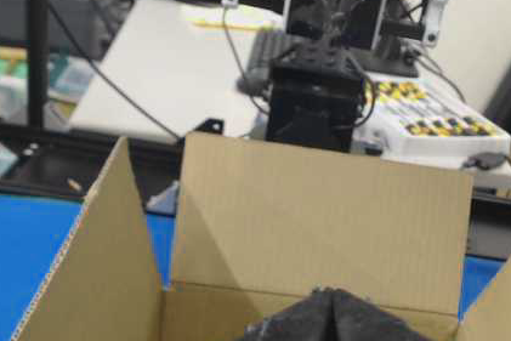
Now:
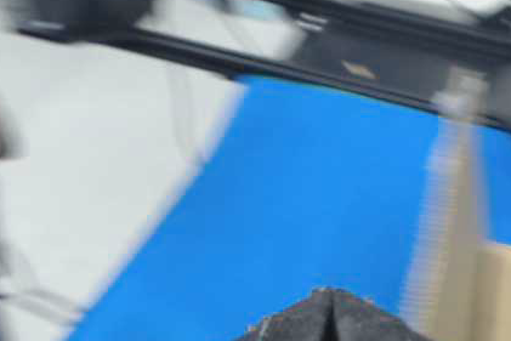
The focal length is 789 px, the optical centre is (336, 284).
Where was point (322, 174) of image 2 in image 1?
[48, 267]
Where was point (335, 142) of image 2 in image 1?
[60, 242]
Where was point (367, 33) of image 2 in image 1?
[87, 156]
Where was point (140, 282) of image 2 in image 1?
out of view
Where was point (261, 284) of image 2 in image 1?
out of view
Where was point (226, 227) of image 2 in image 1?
out of view
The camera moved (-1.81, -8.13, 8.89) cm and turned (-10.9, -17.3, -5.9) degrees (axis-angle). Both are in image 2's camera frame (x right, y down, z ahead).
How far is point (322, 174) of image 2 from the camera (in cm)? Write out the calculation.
In image 1: (48, 267)
Lens distortion: small
Corrected for the turn = (48, 267) rotated by (10.9, 17.3, 5.9) degrees = (305, 102)
Parallax in y = 102 − 174 = -72 px
Pixels from centre = 102 − 284 = -182 px
Depth = (focal length × move down − pixels from centre × move ahead) / parallax = (789 × (-8.13) − (-182) × 8.89) / (-72) = (-6414.57 − (-1617.98)) / (-72) = -4796.59 / (-72) = 66.6 cm
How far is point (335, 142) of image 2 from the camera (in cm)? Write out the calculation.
In image 1: (60, 242)
Lens distortion: small
Corrected for the turn = (60, 242) rotated by (10.9, 17.3, 5.9) degrees = (318, 78)
Parallax in y = 78 − 142 = -64 px
Pixels from centre = 78 − 284 = -206 px
Depth = (focal length × move down − pixels from centre × move ahead) / parallax = (789 × (-8.13) − (-206) × 8.89) / (-64) = (-6414.57 − (-1831.34)) / (-64) = -4583.23 / (-64) = 71.6 cm
